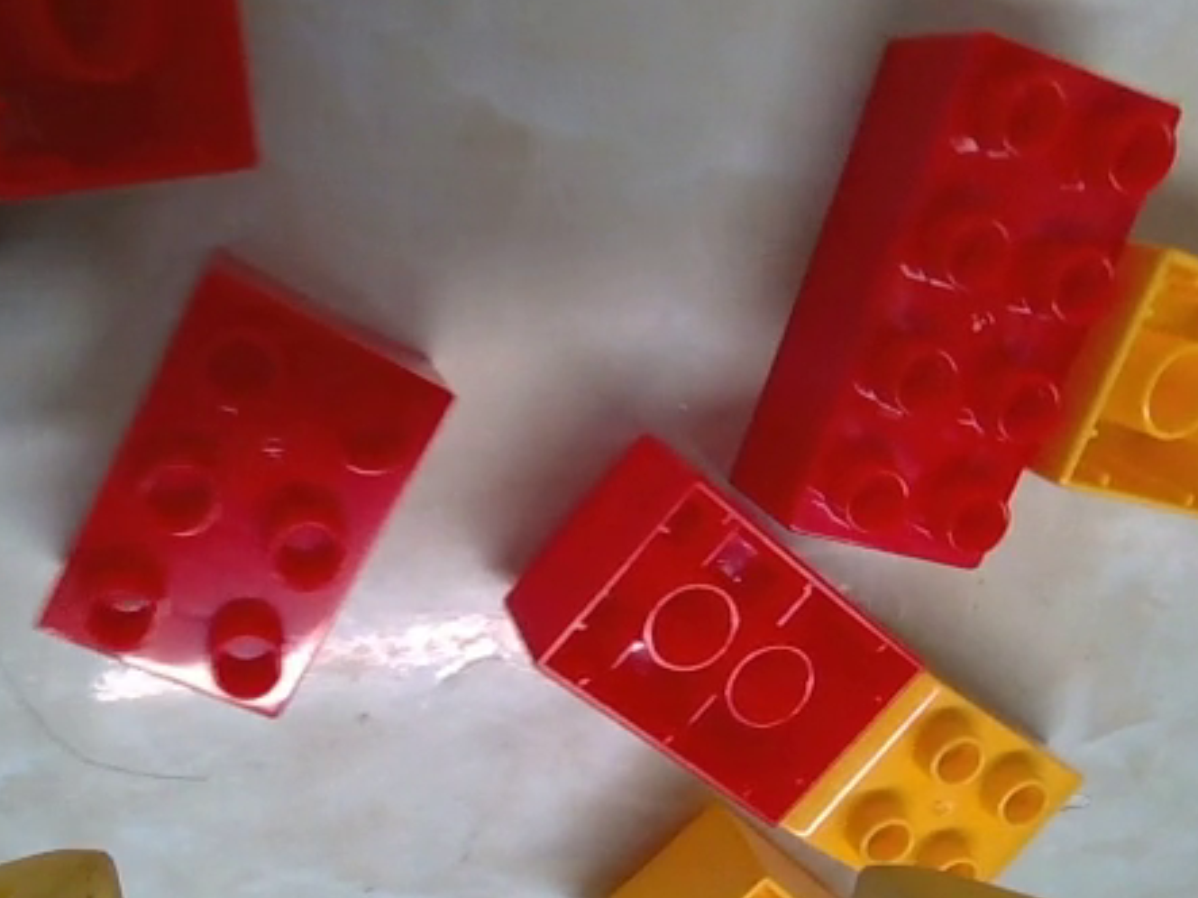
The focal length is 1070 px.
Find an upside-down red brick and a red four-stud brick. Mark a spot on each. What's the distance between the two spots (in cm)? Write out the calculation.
Upside-down red brick: at (715, 631), depth: about 14.0 cm
Red four-stud brick: at (250, 482), depth: about 12.3 cm
Offset in the image plane: about 6.0 cm
Depth offset = 14.0 - 12.3 = 1.7 cm
Straight-line distance = sqrt(offset in the image plane^2 + depth offset^2) = sqrt(6.0^2 + 1.7^2) = 6.2 cm
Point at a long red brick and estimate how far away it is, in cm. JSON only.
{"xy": [958, 301], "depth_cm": 13.3}
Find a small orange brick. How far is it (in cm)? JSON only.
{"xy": [937, 783], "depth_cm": 15.6}
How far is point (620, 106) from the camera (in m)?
0.135
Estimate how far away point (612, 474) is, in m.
0.147
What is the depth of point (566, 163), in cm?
13.6
